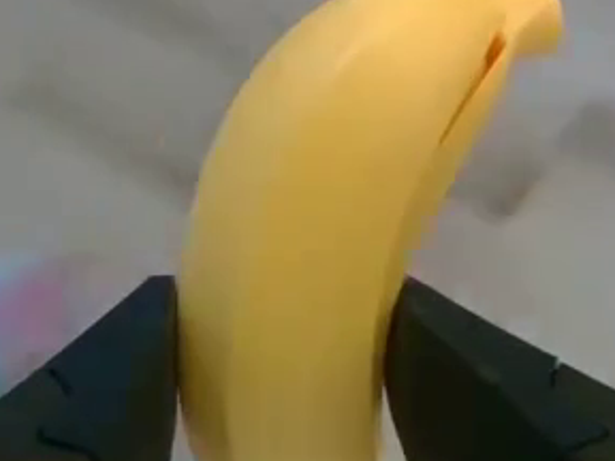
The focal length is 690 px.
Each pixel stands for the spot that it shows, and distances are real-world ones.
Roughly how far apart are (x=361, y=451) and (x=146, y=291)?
0.127 ft

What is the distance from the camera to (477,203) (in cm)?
20.6

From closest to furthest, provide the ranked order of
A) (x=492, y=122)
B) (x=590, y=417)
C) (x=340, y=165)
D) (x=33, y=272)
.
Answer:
(x=590, y=417) < (x=340, y=165) < (x=492, y=122) < (x=33, y=272)

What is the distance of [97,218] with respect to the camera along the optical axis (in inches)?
8.62

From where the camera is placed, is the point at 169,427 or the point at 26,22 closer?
the point at 169,427

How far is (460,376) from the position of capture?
0.269 ft

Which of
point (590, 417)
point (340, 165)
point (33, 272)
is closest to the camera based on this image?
point (590, 417)

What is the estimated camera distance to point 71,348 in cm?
7.7

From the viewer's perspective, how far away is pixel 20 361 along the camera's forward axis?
23.0 centimetres

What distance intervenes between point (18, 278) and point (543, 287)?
6.48 inches

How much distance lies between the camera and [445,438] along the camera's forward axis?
3.42 inches

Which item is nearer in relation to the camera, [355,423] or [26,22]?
[355,423]

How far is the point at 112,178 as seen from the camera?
8.50 inches

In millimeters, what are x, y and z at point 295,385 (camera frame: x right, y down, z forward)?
(-2, 20, 94)

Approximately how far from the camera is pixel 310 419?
0.318 ft

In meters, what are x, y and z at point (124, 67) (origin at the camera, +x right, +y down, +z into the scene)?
(-0.057, -0.051, 0.209)

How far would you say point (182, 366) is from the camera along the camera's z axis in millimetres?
96

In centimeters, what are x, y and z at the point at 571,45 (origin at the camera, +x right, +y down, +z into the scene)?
(7.1, -5.1, 19.6)

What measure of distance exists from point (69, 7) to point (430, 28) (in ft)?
0.501

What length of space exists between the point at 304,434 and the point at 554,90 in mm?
139

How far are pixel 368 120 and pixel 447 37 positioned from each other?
0.017 meters

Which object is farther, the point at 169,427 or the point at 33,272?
the point at 33,272
